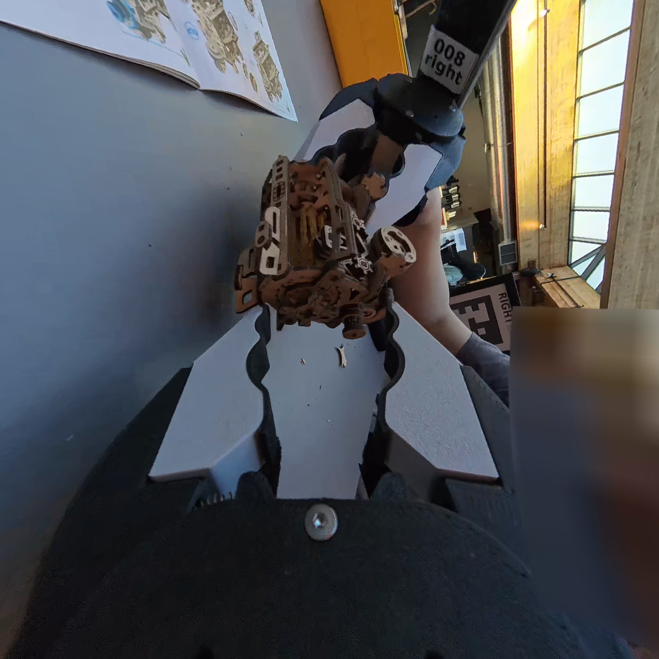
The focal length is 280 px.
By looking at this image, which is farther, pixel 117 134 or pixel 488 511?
pixel 117 134

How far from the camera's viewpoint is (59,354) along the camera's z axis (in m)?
0.094

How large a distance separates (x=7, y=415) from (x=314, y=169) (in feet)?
0.512

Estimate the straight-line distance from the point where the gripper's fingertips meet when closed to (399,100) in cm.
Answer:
17.2

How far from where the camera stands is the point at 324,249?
0.409 ft

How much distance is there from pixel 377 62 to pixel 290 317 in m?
0.531

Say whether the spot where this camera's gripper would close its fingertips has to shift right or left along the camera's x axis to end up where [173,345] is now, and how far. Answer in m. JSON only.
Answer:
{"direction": "left", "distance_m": 0.074}

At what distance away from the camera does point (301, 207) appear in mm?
140

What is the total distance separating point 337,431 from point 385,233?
206 mm

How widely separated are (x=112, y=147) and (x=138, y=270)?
53 millimetres

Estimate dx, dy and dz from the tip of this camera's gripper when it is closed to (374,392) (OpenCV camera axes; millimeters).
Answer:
(67, 108, 255)

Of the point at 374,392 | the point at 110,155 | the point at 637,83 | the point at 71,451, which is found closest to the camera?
the point at 71,451

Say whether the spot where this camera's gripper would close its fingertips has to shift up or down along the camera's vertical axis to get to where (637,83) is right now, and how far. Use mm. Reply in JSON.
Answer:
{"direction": "up", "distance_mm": 2582}

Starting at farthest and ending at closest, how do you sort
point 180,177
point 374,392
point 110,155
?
point 374,392 > point 180,177 > point 110,155

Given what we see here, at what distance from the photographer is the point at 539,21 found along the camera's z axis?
185.62 inches

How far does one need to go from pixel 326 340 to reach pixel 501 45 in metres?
7.601

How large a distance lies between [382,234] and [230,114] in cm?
15.2

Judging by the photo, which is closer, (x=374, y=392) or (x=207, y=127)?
(x=207, y=127)

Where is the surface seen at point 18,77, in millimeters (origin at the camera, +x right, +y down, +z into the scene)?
(-106, -86, 94)

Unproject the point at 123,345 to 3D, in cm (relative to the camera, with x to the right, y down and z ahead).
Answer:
(-8.4, 0.7, 11.2)

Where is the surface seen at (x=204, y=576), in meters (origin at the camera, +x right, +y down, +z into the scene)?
(-0.020, 0.039, 0.044)

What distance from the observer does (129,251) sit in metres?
0.120

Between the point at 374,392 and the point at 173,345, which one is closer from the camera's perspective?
the point at 173,345

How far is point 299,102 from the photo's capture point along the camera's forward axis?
30.7cm

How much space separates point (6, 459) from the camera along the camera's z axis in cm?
8.0

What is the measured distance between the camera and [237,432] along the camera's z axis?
0.231 feet

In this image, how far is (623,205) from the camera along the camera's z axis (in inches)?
136.87
